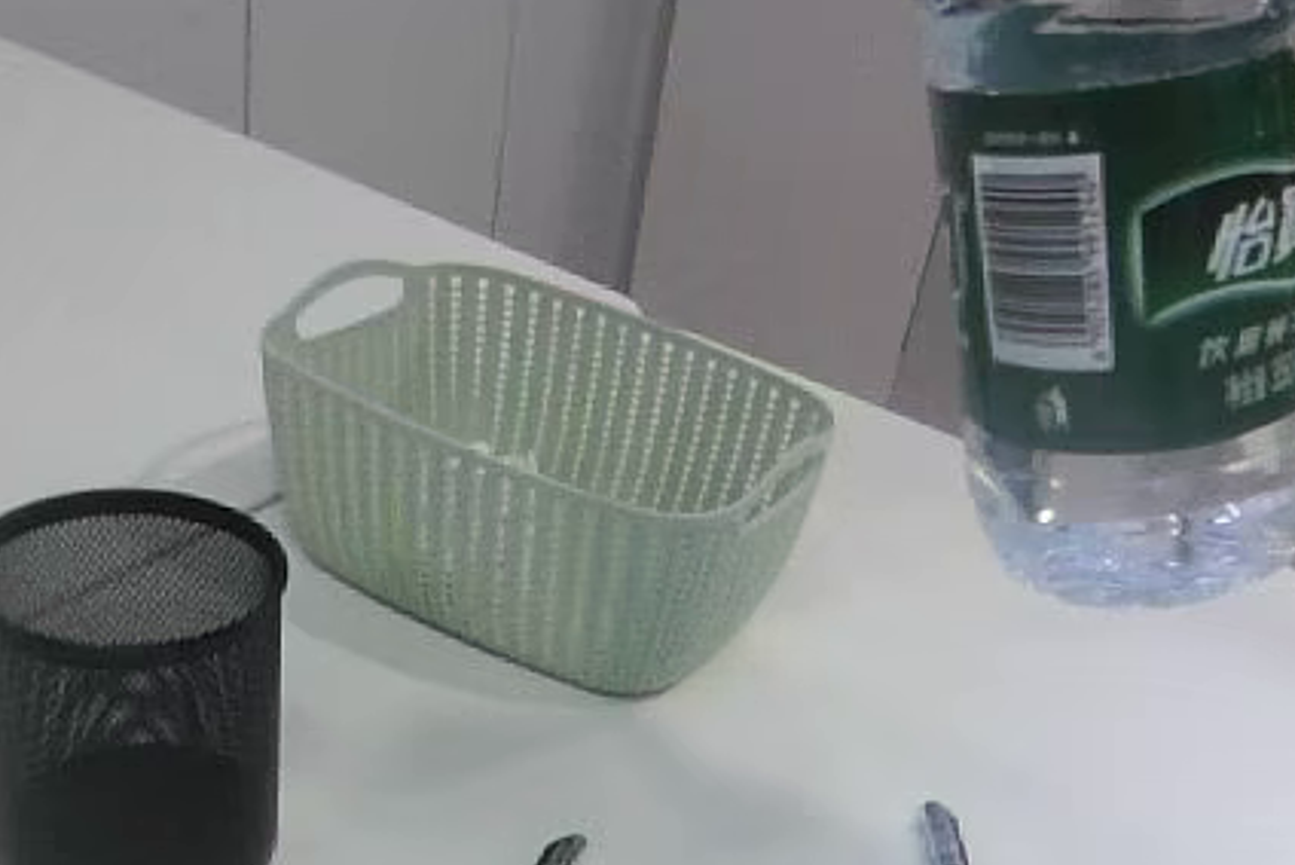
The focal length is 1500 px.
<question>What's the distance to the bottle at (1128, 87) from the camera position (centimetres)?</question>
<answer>Roughly 26.4 centimeters</answer>
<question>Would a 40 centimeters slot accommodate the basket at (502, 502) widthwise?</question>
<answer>Yes</answer>
